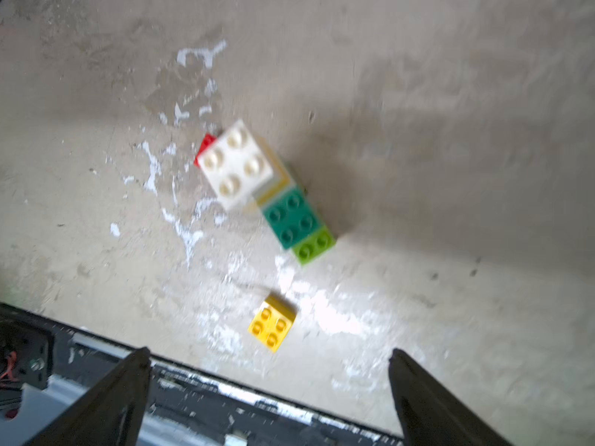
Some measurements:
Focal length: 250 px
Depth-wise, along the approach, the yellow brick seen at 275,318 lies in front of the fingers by one hundred two millimetres.
